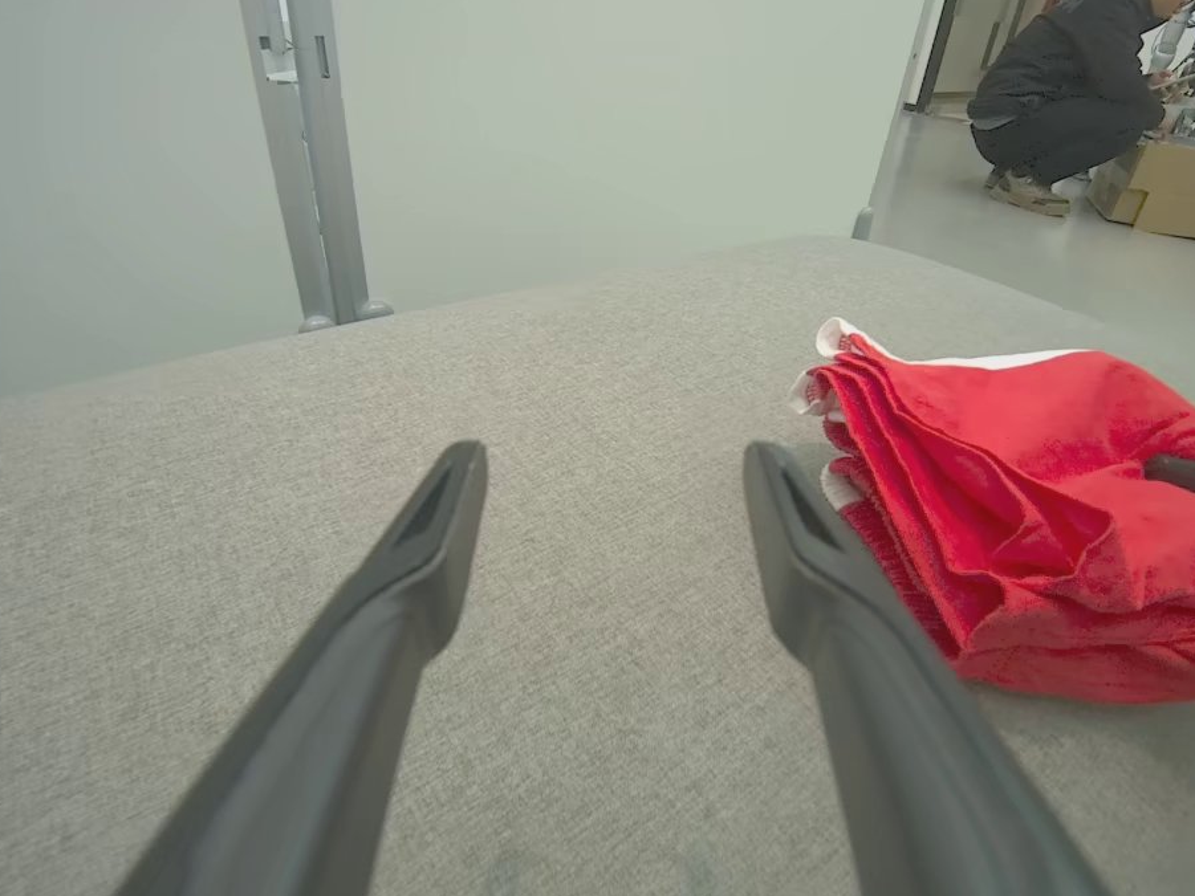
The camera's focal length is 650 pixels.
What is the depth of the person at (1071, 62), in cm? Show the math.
True span ≈ 59.6 cm
Edge pixels: (1023, 29), (1159, 124)
Span in the image = √((1159 − 1023)² + (124 − 29)²) = 166 px
Distance from the camera = focal length × true span / span in the image = 650 × 59.6 / 166 = 233.4 cm
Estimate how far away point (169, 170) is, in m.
0.557
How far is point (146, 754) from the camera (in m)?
0.171
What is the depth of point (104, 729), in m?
0.175
